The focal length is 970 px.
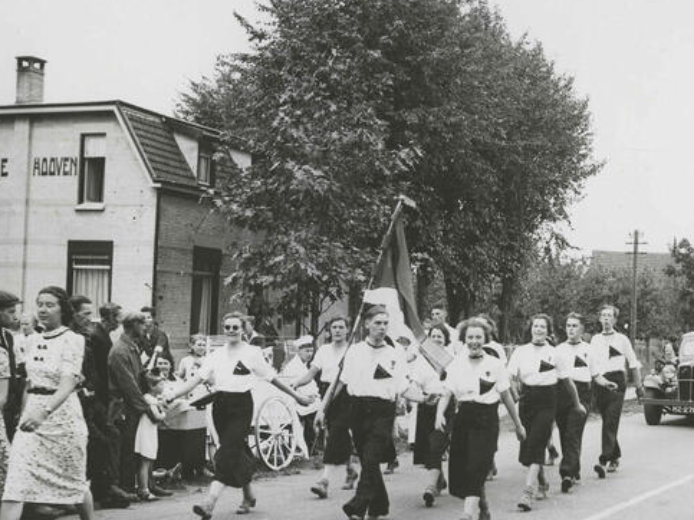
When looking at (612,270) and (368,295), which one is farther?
(612,270)

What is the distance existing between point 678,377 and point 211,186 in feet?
43.2

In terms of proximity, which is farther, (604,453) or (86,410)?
(604,453)

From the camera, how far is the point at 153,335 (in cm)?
1374

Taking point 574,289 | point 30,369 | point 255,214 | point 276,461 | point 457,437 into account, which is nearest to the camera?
point 30,369

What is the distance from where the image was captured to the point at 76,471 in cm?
678

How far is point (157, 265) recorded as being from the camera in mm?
24569

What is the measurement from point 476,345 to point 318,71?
46.8ft

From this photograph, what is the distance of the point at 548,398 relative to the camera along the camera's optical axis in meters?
10.3

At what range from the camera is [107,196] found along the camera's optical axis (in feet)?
82.0

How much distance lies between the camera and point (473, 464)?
331 inches

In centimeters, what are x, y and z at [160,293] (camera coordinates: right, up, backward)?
(-477, -86, -2474)

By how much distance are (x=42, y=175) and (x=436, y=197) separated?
10855 millimetres

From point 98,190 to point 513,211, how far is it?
13.7m

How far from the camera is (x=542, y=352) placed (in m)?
10.4

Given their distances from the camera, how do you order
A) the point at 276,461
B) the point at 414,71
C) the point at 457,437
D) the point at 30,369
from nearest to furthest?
the point at 30,369, the point at 457,437, the point at 276,461, the point at 414,71

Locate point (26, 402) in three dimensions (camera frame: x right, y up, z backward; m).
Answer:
(-2.22, -0.99, -6.70)

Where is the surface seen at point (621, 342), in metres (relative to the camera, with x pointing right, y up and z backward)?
(3.67, -1.11, -12.98)

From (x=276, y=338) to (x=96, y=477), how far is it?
41.5 ft

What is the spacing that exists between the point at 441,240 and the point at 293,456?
15.9 meters

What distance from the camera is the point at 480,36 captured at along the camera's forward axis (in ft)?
90.2

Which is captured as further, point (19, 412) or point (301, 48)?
point (301, 48)

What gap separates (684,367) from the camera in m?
19.9
